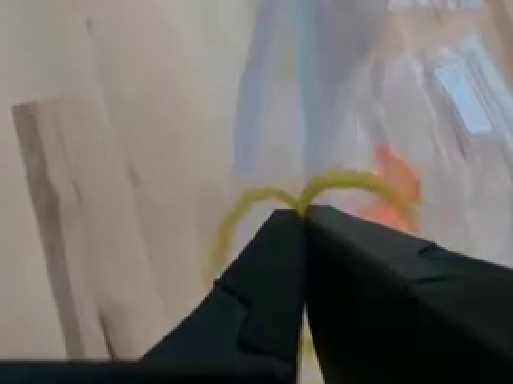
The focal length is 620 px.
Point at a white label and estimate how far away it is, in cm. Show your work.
Location: (453, 73)
Edge pixels: (448, 63), (480, 134)
Size in pixels = sqrt((480 - 448)^2 + (134 - 63)^2) = 78 px
Actual size ≈ 4.5 cm
Depth = focal length * actual size / size in pixels = 620 * 4.5 / 78 = 35.8 cm
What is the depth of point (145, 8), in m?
0.316
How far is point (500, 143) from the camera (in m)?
0.358
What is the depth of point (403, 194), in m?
0.326
